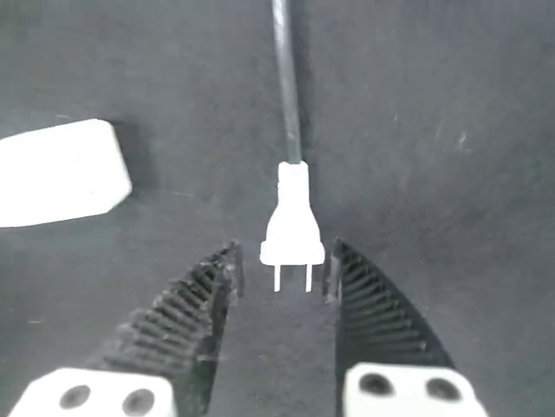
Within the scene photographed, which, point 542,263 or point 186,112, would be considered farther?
point 542,263

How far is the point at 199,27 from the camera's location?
0.430ft

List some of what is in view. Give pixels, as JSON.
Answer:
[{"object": "small white two-prong plug", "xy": [293, 230]}]

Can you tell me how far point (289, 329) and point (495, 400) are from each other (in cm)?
11.0

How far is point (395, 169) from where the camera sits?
149 mm

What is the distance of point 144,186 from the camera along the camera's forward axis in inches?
5.96

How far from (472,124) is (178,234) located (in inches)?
4.66

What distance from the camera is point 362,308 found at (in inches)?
3.89

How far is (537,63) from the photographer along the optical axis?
13.5cm

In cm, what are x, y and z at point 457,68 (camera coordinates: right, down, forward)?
(6.3, -4.6, 13.6)

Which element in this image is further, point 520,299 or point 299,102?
point 520,299

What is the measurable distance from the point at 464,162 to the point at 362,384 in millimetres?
103

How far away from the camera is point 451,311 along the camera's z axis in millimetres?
172

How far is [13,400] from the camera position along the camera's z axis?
19.5 cm

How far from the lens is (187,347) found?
0.290 feet

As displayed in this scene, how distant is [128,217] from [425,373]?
12.0 cm

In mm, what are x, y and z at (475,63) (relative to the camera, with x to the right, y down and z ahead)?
(69, -47, 135)
